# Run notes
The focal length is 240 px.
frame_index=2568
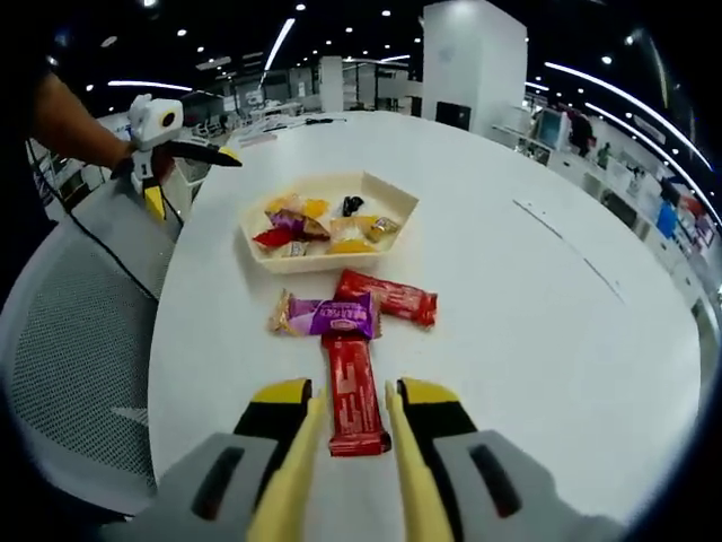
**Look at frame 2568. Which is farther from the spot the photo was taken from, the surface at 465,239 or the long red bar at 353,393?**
The surface at 465,239

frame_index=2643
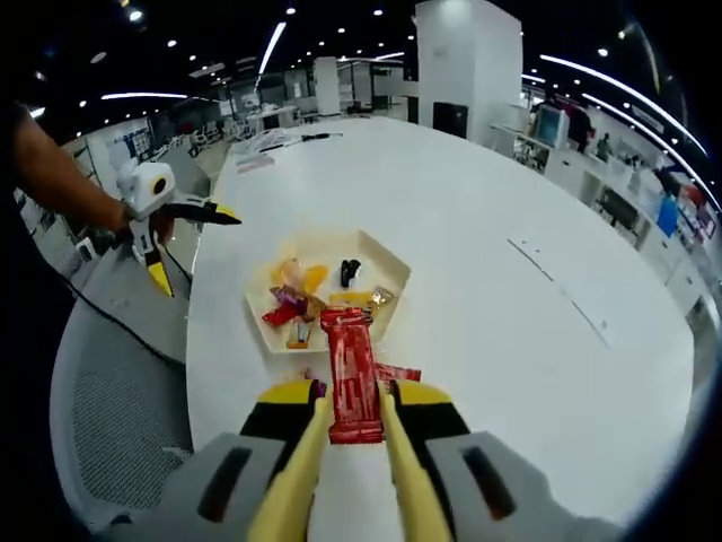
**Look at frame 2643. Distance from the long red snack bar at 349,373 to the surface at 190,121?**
About 741.6 centimeters

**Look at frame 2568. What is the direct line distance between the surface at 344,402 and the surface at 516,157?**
About 99.5 centimeters

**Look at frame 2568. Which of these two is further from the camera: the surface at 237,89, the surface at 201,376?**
The surface at 237,89

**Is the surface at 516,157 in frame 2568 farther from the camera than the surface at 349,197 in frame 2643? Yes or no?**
Yes

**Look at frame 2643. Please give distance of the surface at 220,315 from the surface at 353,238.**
About 23.6 centimeters

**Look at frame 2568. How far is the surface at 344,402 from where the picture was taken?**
About 12.7 centimeters

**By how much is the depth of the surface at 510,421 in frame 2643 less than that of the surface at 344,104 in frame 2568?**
476.4 centimeters

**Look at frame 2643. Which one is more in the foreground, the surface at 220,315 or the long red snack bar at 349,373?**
The long red snack bar at 349,373

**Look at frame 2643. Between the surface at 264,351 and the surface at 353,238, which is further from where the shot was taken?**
The surface at 353,238

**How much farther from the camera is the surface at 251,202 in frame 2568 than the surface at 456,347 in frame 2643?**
10.3 centimeters

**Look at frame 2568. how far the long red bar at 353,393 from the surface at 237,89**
About 708.0 centimeters

